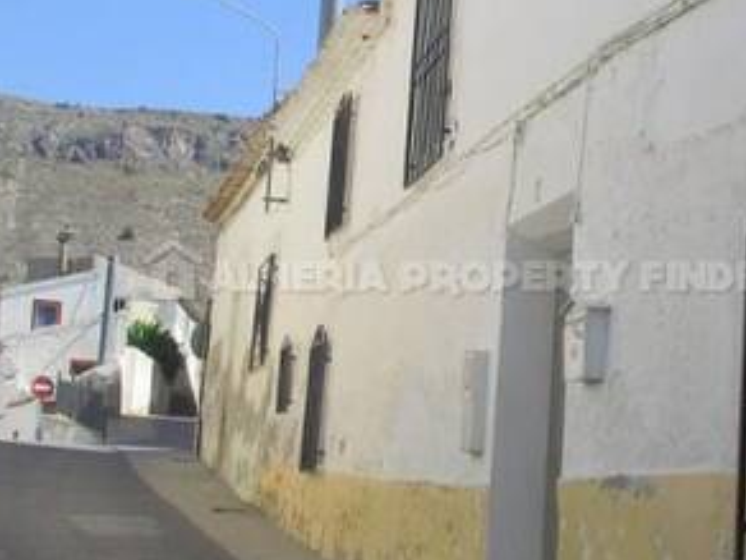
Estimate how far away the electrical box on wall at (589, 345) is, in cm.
712.1
